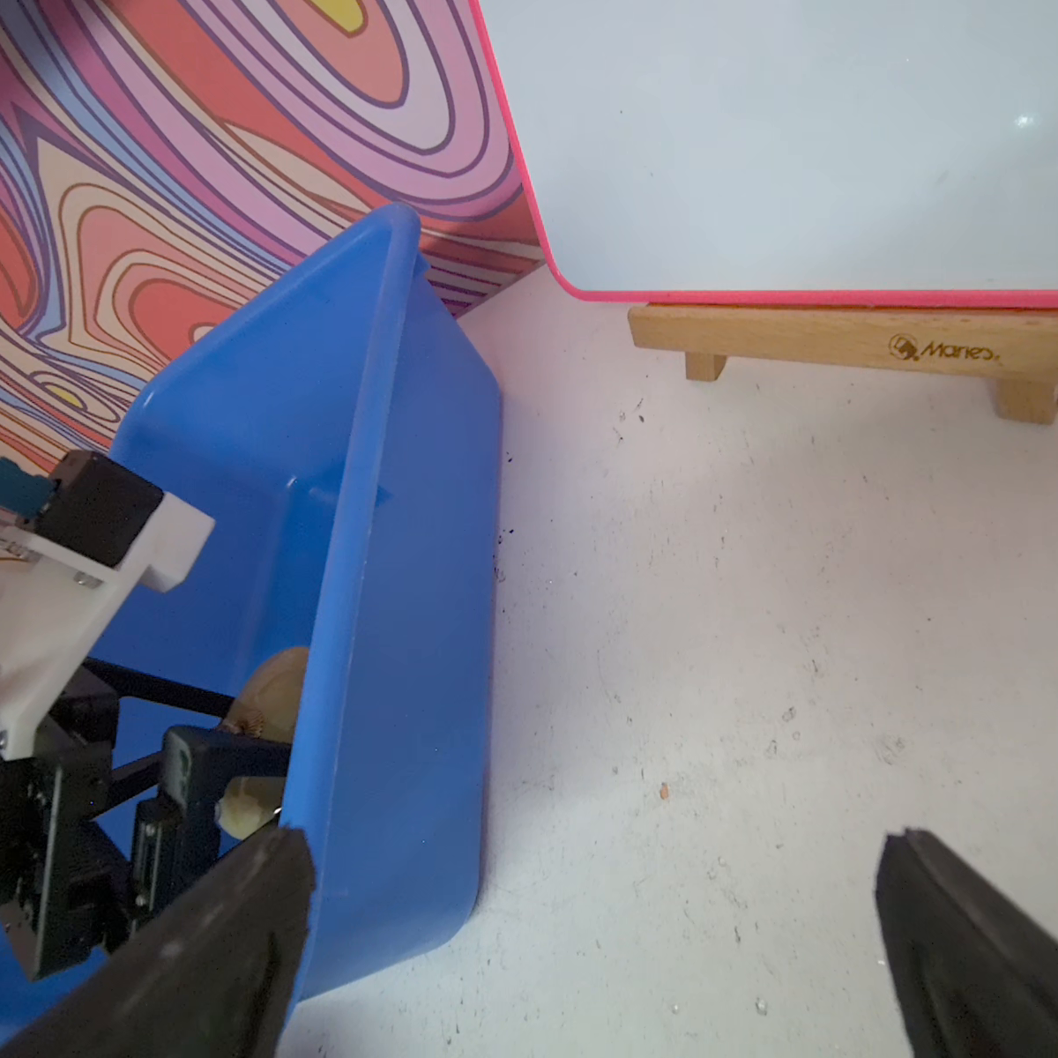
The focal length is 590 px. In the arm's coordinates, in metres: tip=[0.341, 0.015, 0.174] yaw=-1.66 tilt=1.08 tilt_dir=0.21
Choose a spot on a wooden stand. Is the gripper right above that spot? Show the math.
Wooden stand: at (1017, 346)
Where the gripper would land: (822, 891)
Gap right in the picture ≈ 0.105 m
Gap up in the picture ≈ 0.153 m
Picture right, in the arm's axes = (cos(yaw), sin(yaw)) = (cos(-1.66), sin(-1.66)) = (-0.089, -0.996)
Picture up, in the arm's axes = (-sin(yaw), cos(yaw)) = (0.996, -0.089)
Move = gap right * picture right + gap up * picture up = 0.105 * (-0.089, -0.996) + 0.153 * (0.996, -0.089) = (0.143, -0.118) m
Goal = tip + move = (0.341, 0.015) + (0.143, -0.118) = (0.484, -0.103) m
Distance to move = sqrt(0.143^2 + (-0.118)^2) = 0.185 m
Lined up (within 0.02 m)? 0.185 >= 0.02, so no
